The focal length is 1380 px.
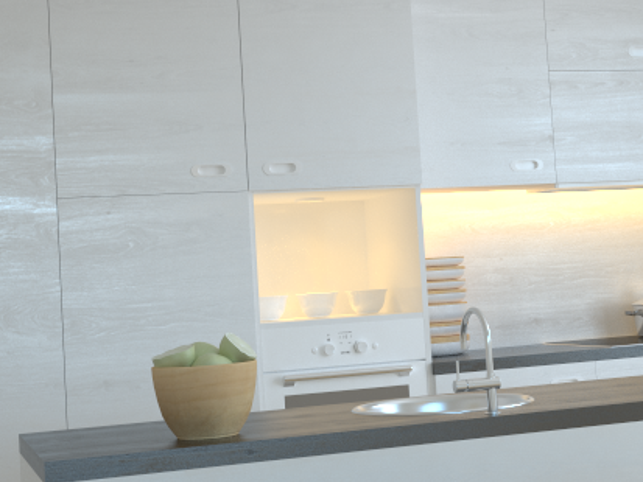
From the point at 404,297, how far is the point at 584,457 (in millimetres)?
2057

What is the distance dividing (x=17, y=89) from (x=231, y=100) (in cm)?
66

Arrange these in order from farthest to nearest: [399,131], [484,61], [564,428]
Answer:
[484,61] > [399,131] > [564,428]

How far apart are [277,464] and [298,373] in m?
1.90

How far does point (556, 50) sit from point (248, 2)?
1228 mm

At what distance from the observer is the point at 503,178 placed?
16.2 feet

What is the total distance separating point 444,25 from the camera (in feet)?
16.1

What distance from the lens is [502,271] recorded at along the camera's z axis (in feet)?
17.5

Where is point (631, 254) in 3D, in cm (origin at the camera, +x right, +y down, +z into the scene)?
(125, 5, 550)

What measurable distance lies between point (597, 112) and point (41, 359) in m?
2.20

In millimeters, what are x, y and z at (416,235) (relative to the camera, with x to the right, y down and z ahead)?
(323, -19, 4653)

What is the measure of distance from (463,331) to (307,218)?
224 centimetres

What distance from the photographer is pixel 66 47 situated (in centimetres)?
432

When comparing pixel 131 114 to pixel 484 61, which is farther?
pixel 484 61

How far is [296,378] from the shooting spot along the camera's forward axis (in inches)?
176

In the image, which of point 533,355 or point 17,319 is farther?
point 533,355

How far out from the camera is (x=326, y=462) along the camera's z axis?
8.61ft

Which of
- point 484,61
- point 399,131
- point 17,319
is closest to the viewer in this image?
point 17,319

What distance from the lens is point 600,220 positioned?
17.9 ft

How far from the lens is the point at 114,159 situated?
4343 millimetres

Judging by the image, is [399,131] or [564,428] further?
[399,131]

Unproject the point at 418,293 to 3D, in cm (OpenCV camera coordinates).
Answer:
(33, 18, 467)

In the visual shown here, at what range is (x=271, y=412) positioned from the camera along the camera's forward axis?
3148 mm
